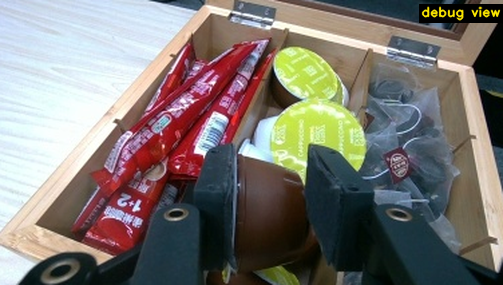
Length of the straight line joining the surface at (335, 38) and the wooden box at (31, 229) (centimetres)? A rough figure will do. 24 centimetres.
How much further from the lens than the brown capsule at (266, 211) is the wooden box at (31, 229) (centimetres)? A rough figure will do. 4 centimetres.
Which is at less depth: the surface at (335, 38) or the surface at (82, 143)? The surface at (82, 143).
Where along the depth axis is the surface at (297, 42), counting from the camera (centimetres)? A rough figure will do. 25 centimetres.
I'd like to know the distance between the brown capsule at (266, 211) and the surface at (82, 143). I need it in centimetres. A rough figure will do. 12 centimetres.
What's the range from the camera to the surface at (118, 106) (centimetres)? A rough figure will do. 18 centimetres.
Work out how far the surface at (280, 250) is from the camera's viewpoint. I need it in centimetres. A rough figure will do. 10 centimetres.
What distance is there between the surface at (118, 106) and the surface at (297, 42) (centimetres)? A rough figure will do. 15 centimetres.
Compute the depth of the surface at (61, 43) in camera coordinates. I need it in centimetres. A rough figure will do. 33 centimetres.
